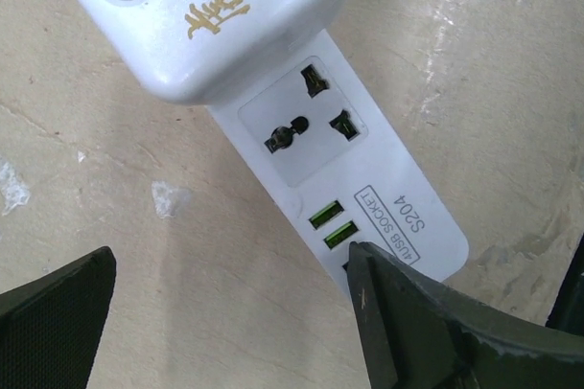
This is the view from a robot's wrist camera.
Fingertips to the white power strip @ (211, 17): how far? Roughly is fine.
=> About 9cm
